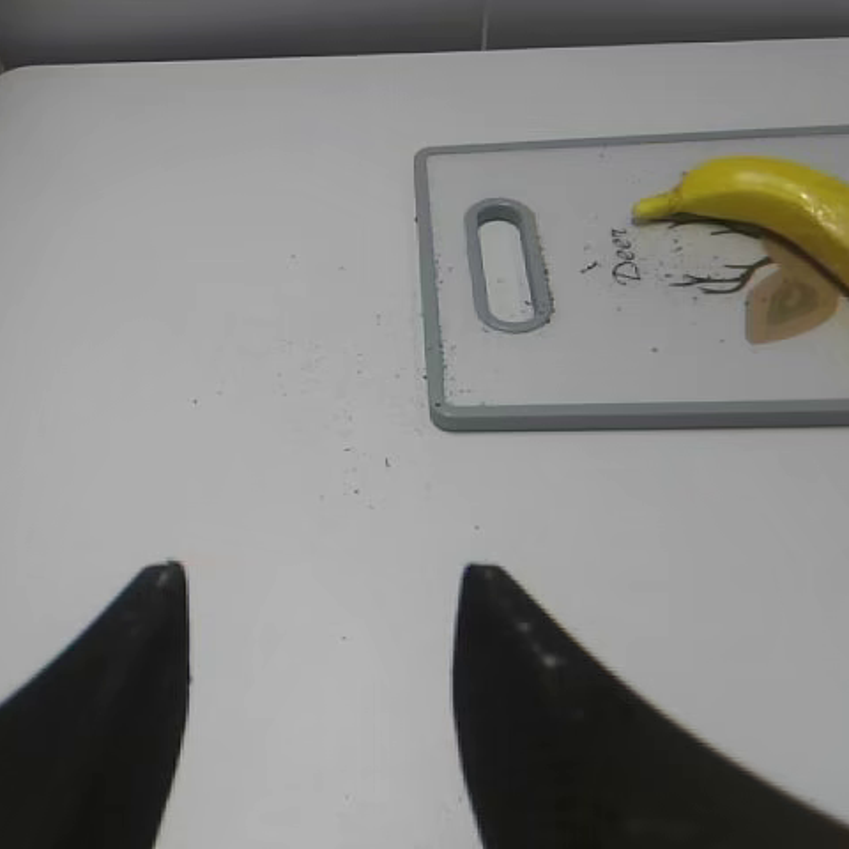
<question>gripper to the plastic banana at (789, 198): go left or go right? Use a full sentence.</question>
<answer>Compared with the jaws, the plastic banana at (789, 198) is off to the right.</answer>
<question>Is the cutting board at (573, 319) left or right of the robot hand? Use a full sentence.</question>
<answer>With the gripper as reference, the cutting board sits to the right.</answer>
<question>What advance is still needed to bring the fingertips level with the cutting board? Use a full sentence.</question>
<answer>Ignoring sideways offset, the cutting board is ahead of the fingertips along the approach axis by 13.3 in.</answer>
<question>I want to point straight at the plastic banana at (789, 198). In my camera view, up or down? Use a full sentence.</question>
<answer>To aim directly at the plastic banana at (789, 198), the end effector must shift, in its own camera frame, up.</answer>
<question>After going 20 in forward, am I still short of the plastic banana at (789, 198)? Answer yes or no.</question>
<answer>No</answer>
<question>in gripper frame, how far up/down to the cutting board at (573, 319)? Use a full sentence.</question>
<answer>For the arm to point straight at the cutting board at (573, 319), its up/down shift in the end effector's frame is 1.9 in down.</answer>
